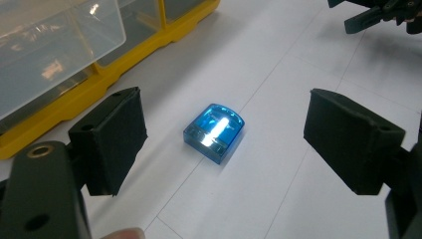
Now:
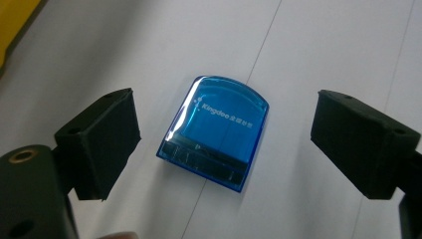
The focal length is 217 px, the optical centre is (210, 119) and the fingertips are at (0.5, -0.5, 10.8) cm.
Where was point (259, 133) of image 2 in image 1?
[237, 133]
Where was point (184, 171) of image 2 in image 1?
[192, 150]
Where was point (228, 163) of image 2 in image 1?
[218, 142]
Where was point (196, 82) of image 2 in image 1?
[210, 105]
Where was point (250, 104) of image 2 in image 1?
[235, 120]
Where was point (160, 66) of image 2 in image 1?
[191, 99]
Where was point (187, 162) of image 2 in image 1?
[197, 137]
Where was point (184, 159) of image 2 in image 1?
[196, 135]
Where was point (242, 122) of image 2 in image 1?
[229, 127]
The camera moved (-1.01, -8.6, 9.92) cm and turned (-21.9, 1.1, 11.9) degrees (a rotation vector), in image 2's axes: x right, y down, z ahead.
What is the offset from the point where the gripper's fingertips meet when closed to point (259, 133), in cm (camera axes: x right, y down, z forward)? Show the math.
In image 1: (237, 133)
Lens distortion: small
Without the rotation = (237, 133) rotated by (21.9, -1.1, -11.9) degrees = (228, 42)
Disparity in y = 42 - 133 = -91 px
Pixels from centre = 42 - 119 = -77 px
Depth = (focal length * move down - pixels from centre * move ahead) / disparity = (217 * (-8.6) - (-77) * 9.92) / (-91) = (-1866.2 - (-763.84)) / (-91) = -1102.36 / (-91) = 12.1 cm
Right of the camera = (x - centre x) * depth / focal length = (259 - 210) * 12.1 / 217 = 2.7 cm
Down from the camera = (y - centre y) * depth / focal length = (133 - 119) * 12.1 / 217 = 0.8 cm
From the fingertips = (right, down, depth) - fingertips = (2.7, 0.8, 12.1) - (0.5, -0.5, 10.8) = (2.2, 1.3, 1.3) cm
Is that point where the fingertips would close? maybe
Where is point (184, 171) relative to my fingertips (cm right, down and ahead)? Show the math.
In image 1: (192, 150)
Lens distortion: small
Without the rotation = (192, 150) rotated by (21.9, -1.1, -11.9) degrees = (186, 70)
Disparity in y = 70 - 171 = -101 px
Pixels from centre = 70 - 119 = -49 px
Depth = (focal length * move down - pixels from centre * move ahead) / disparity = (217 * (-8.6) - (-49) * 9.92) / (-101) = (-1866.2 - (-486.08)) / (-101) = -1380.12 / (-101) = 13.7 cm
Right of the camera = (x - centre x) * depth / focal length = (184 - 210) * 13.7 / 217 = -1.6 cm
Down from the camera = (y - centre y) * depth / focal length = (171 - 119) * 13.7 / 217 = 3.3 cm
From the fingertips = (right, down, depth) - fingertips = (-1.6, 3.3, 13.7) - (0.5, -0.5, 10.8) = (-2.1, 3.8, 2.9) cm
Is that point where the fingertips would close? no
